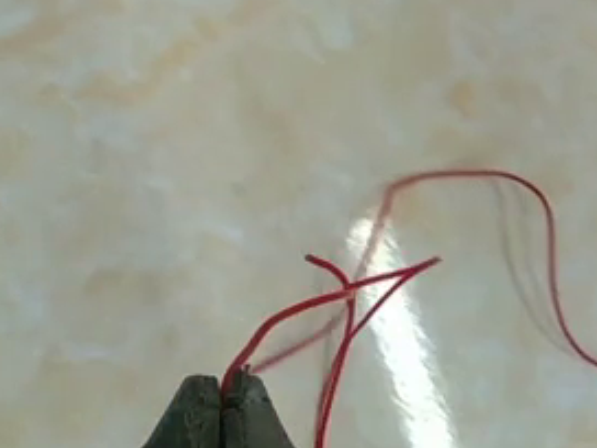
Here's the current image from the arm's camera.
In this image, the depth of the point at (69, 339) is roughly 29.5 cm.
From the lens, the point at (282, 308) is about 31.6 cm away.
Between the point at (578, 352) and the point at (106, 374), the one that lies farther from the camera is the point at (578, 352).
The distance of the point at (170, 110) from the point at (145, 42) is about 2.6 cm.
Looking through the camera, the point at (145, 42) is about 31.5 cm away.
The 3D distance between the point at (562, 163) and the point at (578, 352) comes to 7.5 cm.
